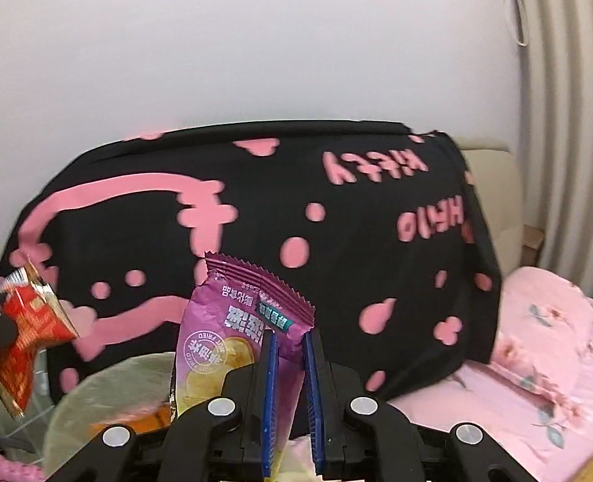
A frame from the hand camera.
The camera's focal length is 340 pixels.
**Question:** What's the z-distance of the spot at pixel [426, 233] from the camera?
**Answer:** I'd estimate 26.2 in.

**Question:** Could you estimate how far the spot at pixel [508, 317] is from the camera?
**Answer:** 32.2 in, roughly.

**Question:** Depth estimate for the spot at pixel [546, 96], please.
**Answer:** The camera is 48.9 in from the spot at pixel [546, 96].

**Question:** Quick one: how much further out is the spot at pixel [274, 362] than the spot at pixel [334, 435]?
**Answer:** I'd say 1.2 in.

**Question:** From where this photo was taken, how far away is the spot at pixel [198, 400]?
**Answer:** 4.8 in, roughly.

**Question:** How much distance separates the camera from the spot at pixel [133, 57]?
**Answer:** Around 15.5 in.

